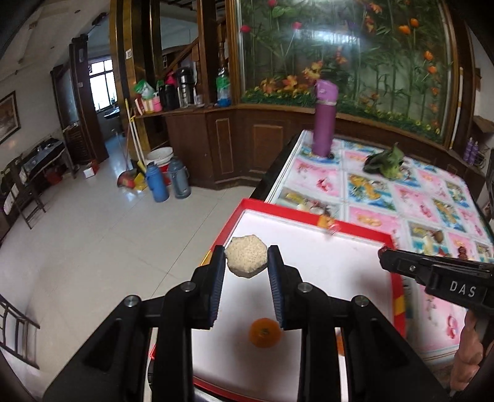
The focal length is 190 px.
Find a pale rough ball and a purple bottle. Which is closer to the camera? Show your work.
Pale rough ball: at (246, 253), depth ≈ 11.6 cm
Purple bottle: at (326, 91), depth ≈ 38.5 cm
Compare the depths: 11.6 < 38.5
Closer: pale rough ball
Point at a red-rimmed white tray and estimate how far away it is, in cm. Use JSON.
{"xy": [342, 264], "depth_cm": 22.7}
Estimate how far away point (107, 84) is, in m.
3.220
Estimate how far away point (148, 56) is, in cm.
127.0
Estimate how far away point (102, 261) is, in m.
1.045
